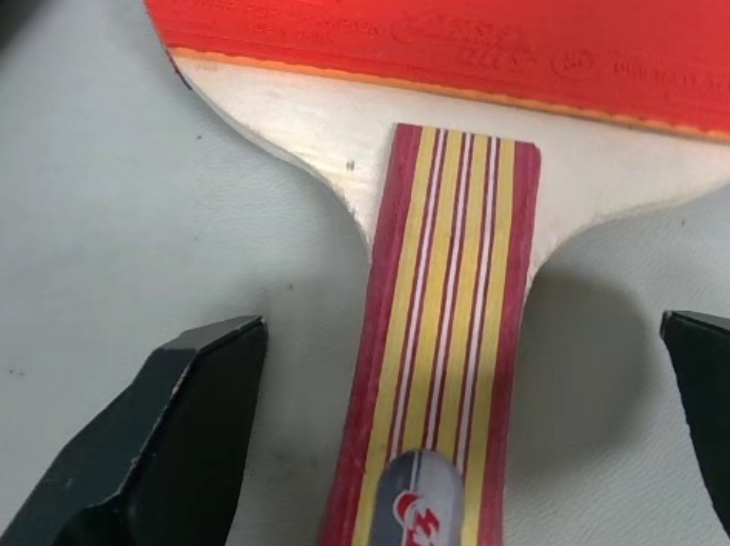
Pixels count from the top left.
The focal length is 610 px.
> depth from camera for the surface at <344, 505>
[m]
The depth is 0.085 metres.
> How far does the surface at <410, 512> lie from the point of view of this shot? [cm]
Looks like 8.2 centimetres.
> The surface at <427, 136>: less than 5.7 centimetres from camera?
no
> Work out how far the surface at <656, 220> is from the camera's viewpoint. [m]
Somewhere near 0.117 metres.
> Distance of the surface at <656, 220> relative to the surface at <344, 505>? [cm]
It comes to 8.0 centimetres.
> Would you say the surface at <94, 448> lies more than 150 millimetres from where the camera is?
no
